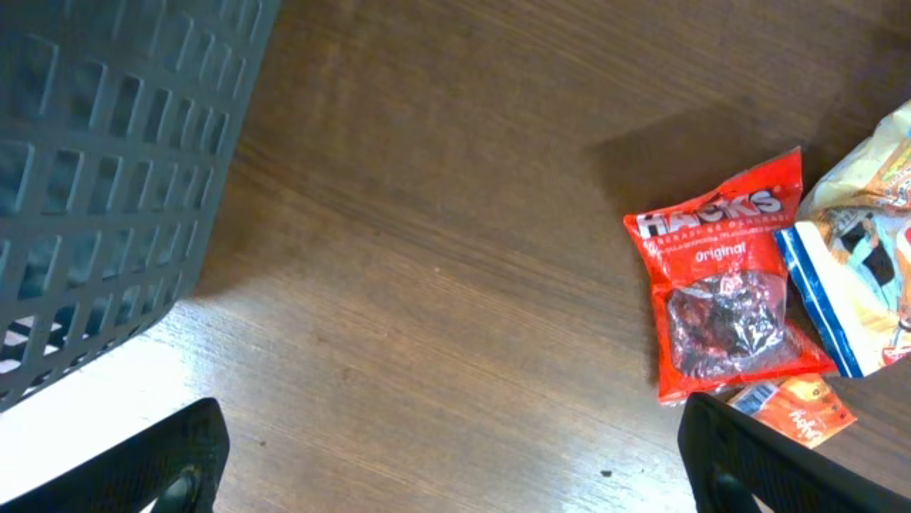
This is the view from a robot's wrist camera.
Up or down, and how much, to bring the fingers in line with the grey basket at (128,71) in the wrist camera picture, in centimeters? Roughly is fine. 6 centimetres up
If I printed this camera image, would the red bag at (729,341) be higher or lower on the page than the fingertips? higher
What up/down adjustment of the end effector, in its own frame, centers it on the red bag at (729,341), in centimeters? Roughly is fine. 11 centimetres down
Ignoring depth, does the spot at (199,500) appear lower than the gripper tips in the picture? yes
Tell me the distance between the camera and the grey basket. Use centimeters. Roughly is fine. 20 centimetres
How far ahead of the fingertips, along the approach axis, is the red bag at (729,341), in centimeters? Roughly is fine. 18 centimetres
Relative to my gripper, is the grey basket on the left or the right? left
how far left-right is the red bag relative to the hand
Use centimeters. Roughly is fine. 18 centimetres right
